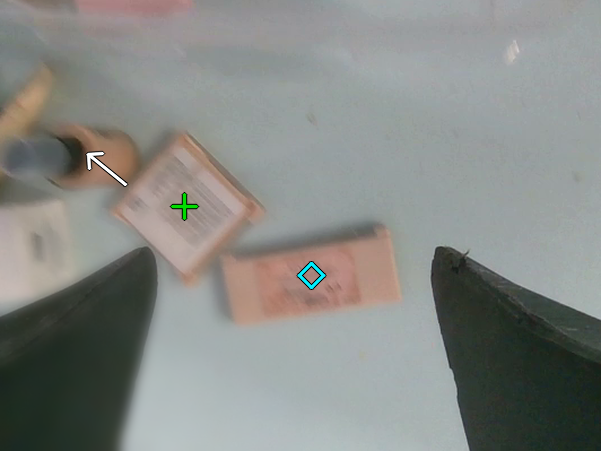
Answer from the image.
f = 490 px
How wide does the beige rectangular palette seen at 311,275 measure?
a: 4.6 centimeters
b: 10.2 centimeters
a
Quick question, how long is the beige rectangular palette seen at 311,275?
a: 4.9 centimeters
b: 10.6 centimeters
b
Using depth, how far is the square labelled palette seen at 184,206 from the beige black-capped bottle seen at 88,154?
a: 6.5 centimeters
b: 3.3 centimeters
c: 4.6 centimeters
a
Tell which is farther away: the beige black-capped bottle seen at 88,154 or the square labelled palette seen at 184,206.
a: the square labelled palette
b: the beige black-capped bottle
a
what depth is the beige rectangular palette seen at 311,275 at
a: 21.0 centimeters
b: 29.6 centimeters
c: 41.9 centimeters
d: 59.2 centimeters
b
